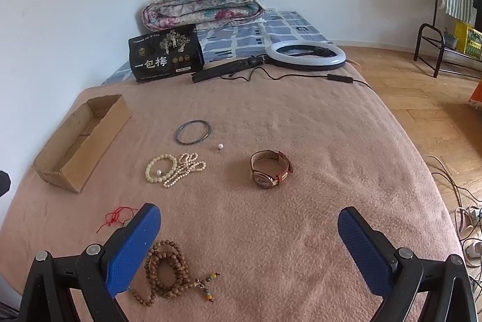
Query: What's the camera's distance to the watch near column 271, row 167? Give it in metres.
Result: Estimated at 0.320 metres.
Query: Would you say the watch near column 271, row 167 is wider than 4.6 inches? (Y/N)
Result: N.
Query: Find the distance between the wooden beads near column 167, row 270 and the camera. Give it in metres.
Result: Somewhere near 0.218 metres.
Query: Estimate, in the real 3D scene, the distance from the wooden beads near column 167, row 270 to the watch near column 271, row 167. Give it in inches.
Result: It's about 8.2 inches.
